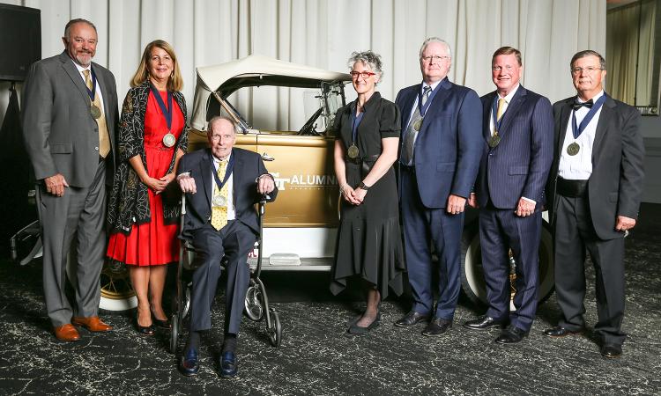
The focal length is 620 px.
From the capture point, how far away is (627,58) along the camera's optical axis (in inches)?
399

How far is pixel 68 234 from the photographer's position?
11.5ft

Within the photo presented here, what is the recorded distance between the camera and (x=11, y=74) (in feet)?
17.1

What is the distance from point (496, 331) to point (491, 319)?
0.25 ft

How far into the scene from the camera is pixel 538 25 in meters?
7.54

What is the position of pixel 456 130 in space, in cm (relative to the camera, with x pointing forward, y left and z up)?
(354, -72, 39)

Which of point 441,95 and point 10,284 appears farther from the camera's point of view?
point 10,284

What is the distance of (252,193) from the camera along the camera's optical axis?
3.35 meters

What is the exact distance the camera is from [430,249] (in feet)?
12.4

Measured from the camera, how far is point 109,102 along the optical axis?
3.61 metres

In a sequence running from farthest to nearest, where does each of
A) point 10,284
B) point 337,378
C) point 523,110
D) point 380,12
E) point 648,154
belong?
1. point 648,154
2. point 380,12
3. point 10,284
4. point 523,110
5. point 337,378

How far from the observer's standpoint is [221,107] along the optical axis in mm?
4305

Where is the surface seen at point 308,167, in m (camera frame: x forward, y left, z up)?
(4.06, 0.14, 0.20)

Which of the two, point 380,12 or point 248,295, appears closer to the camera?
point 248,295

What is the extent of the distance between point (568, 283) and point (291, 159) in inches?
73.0

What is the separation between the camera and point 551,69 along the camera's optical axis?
303 inches

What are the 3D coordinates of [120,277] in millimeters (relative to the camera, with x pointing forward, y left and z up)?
(3963, 1350, -512)

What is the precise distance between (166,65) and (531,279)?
2410 mm

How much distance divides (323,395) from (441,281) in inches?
49.6

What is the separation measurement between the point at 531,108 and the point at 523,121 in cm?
8

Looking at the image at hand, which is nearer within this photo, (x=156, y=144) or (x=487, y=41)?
(x=156, y=144)

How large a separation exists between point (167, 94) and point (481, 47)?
4.83 m

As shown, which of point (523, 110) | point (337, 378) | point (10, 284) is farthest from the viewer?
point (10, 284)
